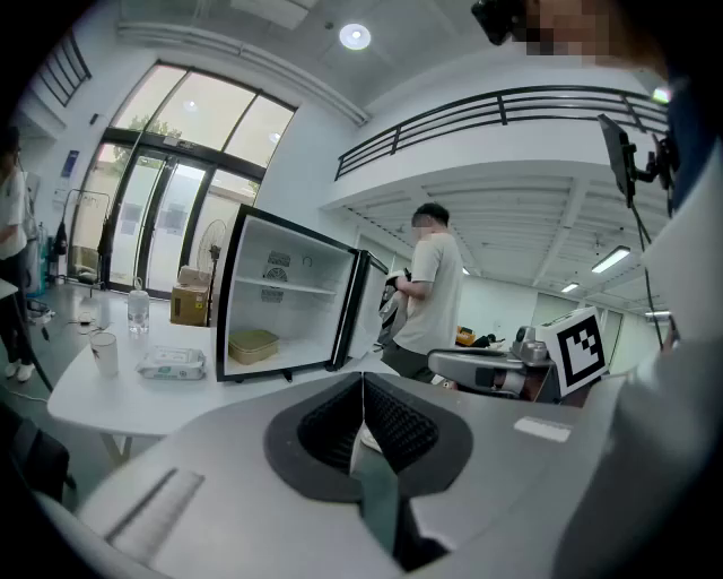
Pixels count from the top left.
[INFO] estimated 3D distance, the container at (x=254, y=345) to the point at (x=393, y=304): 79.1 centimeters
[INFO] z offset the point at (x=393, y=247) from the container at (x=254, y=345): 432.9 centimeters
[INFO] depth reading for the point at (x=304, y=281): 71.3 centimeters
[INFO] the point at (x=353, y=132) distance from viewpoint: 319.2 centimeters
[INFO] direct distance the point at (x=232, y=376)–the point at (x=353, y=132): 481.6 centimeters
[INFO] distance camera to the point at (x=263, y=268): 57.9 centimeters
[INFO] depth at the point at (x=232, y=376): 36.7 centimeters
[INFO] the point at (x=393, y=304) range from camera: 104.3 centimeters
